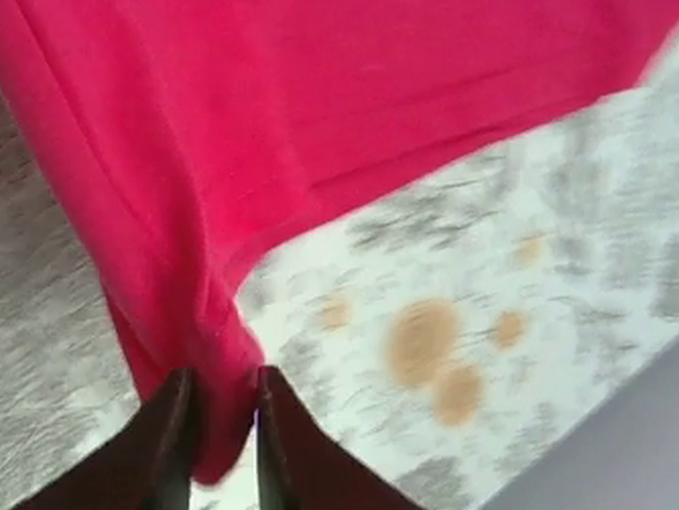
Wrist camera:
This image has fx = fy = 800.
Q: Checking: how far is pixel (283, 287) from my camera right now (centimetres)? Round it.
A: The depth is 29 cm.
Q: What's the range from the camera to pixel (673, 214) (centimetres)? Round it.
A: Roughly 44 cm.
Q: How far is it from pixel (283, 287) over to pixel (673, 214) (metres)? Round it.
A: Looks like 0.25 m.
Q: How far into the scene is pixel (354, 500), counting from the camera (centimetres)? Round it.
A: 8 cm from the camera.
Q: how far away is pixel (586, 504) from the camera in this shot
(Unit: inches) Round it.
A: I'd estimate 17 in.
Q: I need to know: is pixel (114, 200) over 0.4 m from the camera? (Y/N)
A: N
